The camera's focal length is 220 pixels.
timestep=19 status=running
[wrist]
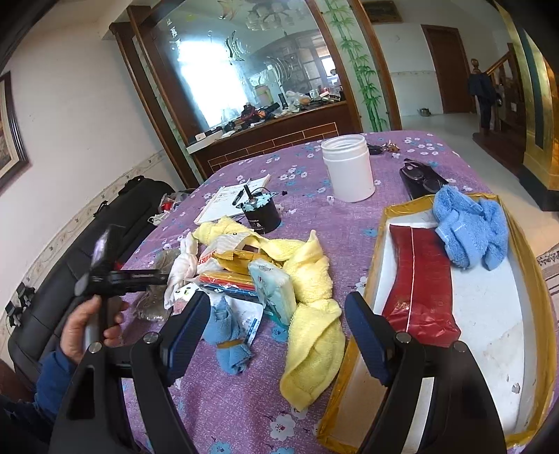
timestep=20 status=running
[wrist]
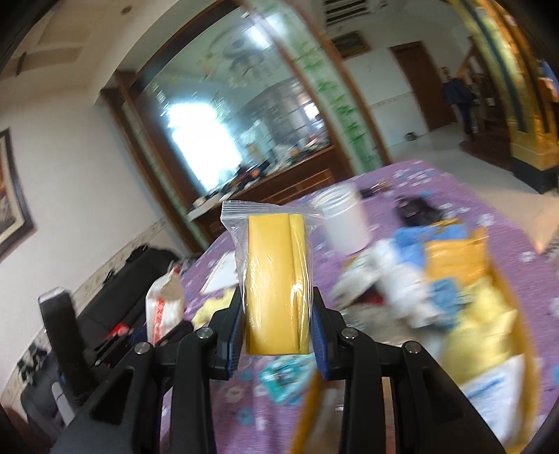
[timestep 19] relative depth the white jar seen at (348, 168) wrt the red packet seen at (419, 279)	0.157 meters
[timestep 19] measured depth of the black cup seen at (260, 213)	0.377 meters
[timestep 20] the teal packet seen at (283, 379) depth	0.202 meters
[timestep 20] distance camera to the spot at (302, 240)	0.123 meters
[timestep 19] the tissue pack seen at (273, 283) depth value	0.191 meters
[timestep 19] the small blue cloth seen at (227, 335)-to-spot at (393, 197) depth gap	0.141 meters
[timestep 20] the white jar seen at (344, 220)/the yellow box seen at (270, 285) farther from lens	the white jar
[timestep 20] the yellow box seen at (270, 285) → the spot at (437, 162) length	3.111 meters
